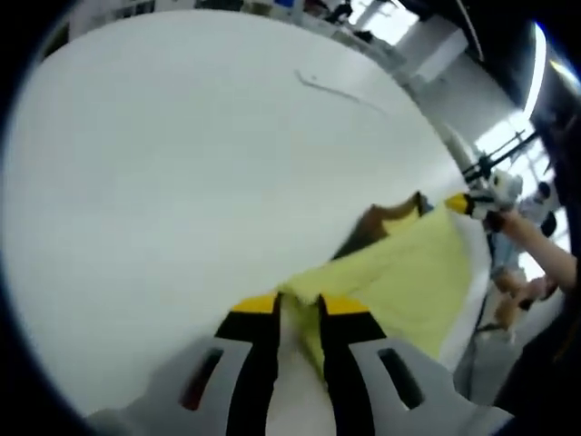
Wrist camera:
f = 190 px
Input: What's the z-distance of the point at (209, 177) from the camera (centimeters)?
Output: Approximately 13.5 cm
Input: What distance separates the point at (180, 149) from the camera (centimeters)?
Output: Approximately 13.2 cm
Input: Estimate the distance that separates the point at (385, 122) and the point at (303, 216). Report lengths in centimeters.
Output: Approximately 32.0 cm
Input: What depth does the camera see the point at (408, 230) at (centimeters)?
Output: Approximately 20.7 cm
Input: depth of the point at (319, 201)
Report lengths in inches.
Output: Approximately 6.8 in
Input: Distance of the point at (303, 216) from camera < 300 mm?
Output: Yes
